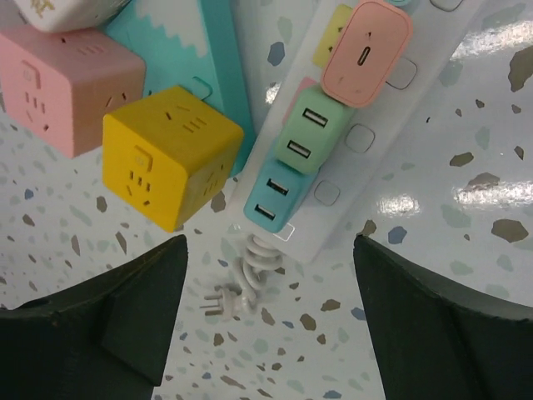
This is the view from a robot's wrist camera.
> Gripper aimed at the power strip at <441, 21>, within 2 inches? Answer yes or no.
no
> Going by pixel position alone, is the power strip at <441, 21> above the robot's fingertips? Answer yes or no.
yes
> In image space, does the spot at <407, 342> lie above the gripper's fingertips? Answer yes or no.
no
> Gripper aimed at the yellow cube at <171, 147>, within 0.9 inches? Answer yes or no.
no
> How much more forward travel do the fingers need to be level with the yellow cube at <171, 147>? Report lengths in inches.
2.1
